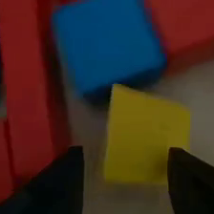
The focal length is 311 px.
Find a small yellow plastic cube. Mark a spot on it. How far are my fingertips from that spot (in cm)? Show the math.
Where the fingertips would meet: pixel (129, 159), depth ≈ 11.0 cm
Small yellow plastic cube: pixel (145, 134), depth ≈ 10.7 cm
Forward = object depth − fingertip depth = 10.7 − 11.0 = -0.3 cm
Right of the fingertips ≈ 0.5 cm
Down from the fingertips ≈ -0.9 cm
Straight-line distance = √(forward² + right² + down²) = √((-0.3)² + 0.5² + (-0.9)²) = 1.1 cm
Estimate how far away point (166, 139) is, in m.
0.112
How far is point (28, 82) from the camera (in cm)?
10.5
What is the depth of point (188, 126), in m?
0.119
